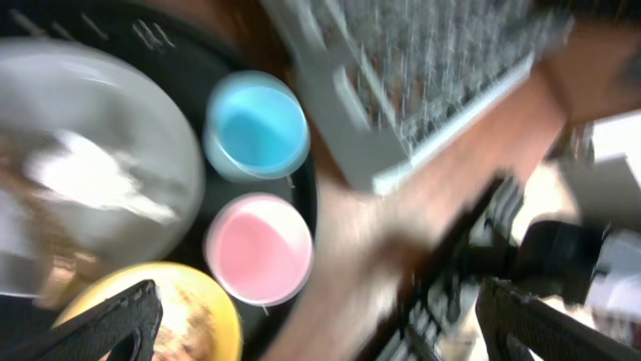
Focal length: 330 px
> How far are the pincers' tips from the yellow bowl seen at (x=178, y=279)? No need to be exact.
approx. 203 millimetres
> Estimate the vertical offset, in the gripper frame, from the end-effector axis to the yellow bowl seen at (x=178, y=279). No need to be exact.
down: 111 millimetres
